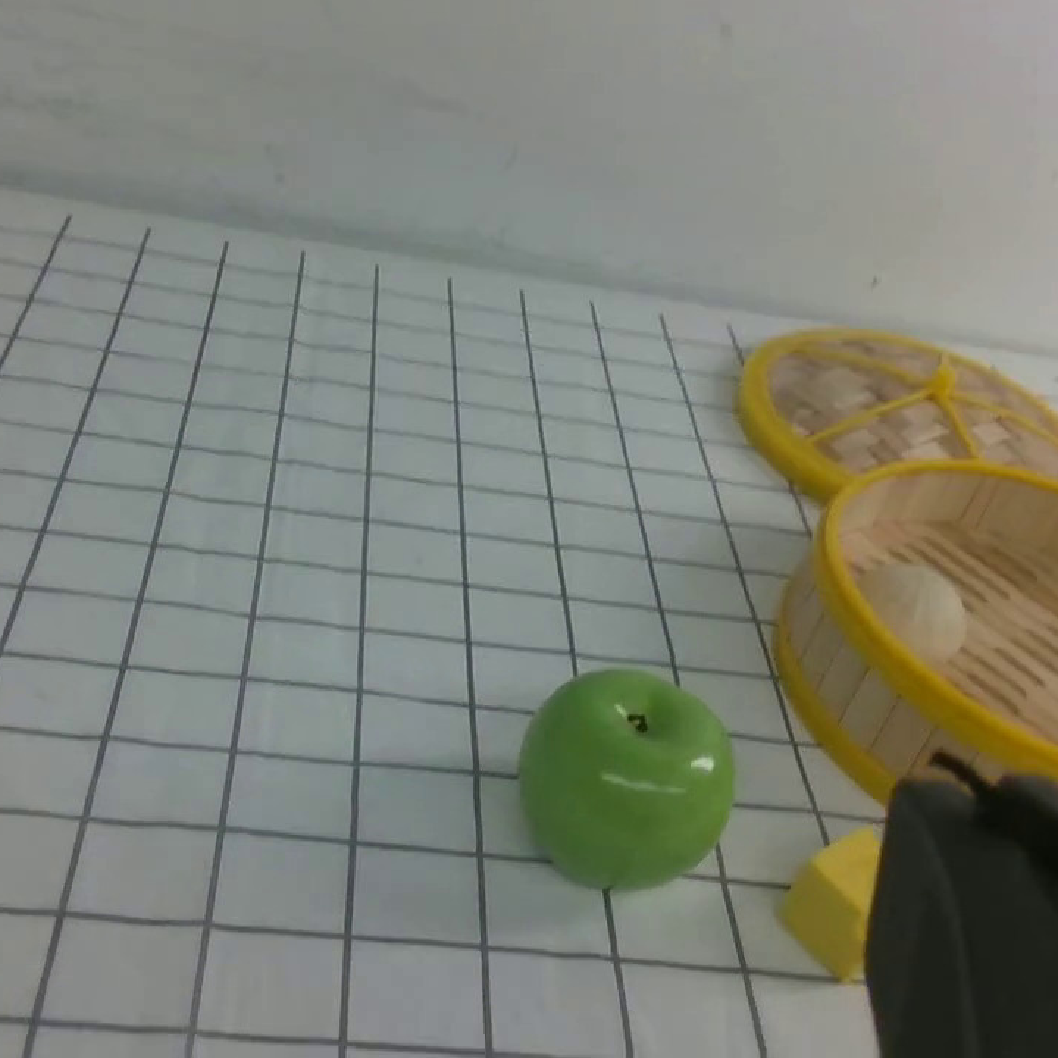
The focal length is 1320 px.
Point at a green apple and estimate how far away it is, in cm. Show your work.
Location: (629, 776)
Edge pixels: (626, 669), (626, 888)
Span in pixels = 888 − 669 = 219 px
True span ≈ 7.8 cm
Distance from the camera = focal length × true span ÷ span in pixels = 1320 × 7.8 ÷ 219 = 47.0 cm
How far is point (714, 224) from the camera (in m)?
0.858
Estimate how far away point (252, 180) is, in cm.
83.7
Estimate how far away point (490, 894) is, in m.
0.483
